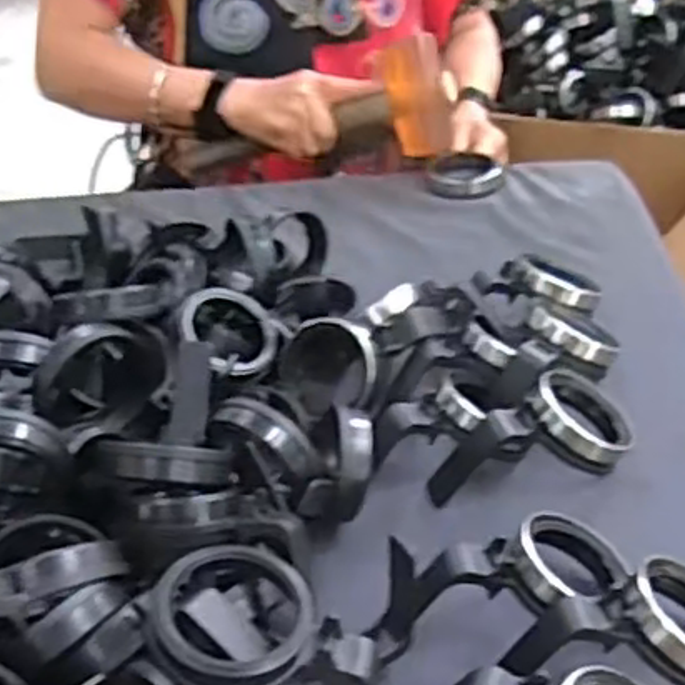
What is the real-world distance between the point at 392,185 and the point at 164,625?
0.634 meters

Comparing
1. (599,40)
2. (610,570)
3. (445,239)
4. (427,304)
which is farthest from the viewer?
(599,40)

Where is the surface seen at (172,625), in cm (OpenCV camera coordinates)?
(-7.4, 12.3, 43.5)

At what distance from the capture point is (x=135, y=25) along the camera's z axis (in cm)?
115.9

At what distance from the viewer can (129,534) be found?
534mm

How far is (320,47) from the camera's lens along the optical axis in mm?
1120

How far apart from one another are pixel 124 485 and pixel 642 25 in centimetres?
107.7

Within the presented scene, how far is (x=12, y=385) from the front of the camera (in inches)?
25.75

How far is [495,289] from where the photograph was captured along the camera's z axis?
74.6 cm

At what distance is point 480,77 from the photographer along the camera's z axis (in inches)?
46.77

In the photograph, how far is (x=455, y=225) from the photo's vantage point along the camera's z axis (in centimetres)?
94.2

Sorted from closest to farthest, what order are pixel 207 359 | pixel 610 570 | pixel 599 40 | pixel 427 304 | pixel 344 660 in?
pixel 344 660, pixel 610 570, pixel 207 359, pixel 427 304, pixel 599 40

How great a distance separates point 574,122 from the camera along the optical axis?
4.360 feet

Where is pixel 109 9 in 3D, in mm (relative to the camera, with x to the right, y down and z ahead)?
(-239, -341, 1090)

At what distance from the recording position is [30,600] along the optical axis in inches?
18.44

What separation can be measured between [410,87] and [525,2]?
0.631 meters

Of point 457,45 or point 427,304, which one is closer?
point 427,304

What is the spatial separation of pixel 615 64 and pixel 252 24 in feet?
1.752

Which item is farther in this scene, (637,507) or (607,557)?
(637,507)

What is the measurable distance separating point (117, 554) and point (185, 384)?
0.474ft

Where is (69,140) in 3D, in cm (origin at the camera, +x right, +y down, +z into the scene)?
(-60.7, -44.5, 234.3)

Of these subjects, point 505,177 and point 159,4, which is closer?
point 505,177

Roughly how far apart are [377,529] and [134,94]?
0.626m
